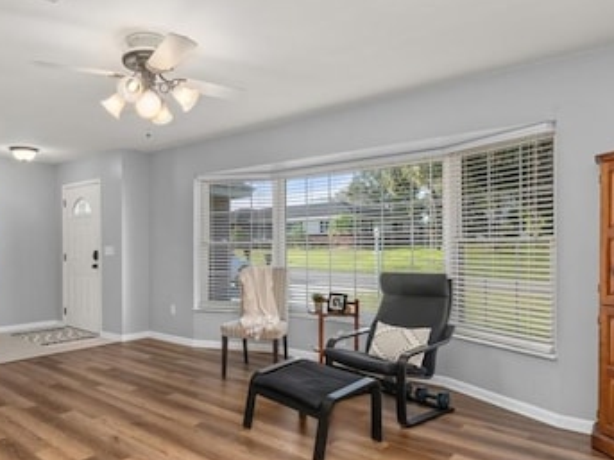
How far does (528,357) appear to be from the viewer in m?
3.66

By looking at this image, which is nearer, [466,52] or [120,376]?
[466,52]

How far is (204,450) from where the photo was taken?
2.72m

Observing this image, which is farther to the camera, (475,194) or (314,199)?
(314,199)

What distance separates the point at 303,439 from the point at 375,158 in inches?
106

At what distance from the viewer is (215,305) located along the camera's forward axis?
5.52 m

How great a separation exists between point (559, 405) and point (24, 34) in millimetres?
4231

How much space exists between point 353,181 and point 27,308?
5.02 m

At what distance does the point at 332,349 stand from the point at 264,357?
5.50 feet

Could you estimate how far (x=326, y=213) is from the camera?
16.3 ft

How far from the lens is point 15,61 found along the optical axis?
2980 mm

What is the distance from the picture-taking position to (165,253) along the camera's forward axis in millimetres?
5863

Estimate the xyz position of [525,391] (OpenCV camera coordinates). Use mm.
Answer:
(1539, 1182, 3655)

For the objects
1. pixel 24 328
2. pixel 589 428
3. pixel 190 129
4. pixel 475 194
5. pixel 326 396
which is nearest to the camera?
pixel 326 396

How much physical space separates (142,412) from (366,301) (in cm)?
235

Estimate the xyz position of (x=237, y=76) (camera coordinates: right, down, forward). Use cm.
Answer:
(-56, -116, 353)

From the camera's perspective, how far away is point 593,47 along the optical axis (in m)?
3.43

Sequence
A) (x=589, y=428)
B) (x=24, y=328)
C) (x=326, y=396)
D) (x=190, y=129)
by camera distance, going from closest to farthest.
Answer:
1. (x=326, y=396)
2. (x=589, y=428)
3. (x=190, y=129)
4. (x=24, y=328)

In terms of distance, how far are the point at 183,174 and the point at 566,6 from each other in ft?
13.8

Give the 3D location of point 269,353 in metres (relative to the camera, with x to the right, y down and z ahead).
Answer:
(-0.46, 1.40, 5.21)

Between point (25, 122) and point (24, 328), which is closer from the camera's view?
point (25, 122)

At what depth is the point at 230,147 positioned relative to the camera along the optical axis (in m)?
5.43

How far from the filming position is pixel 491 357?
3.89 metres
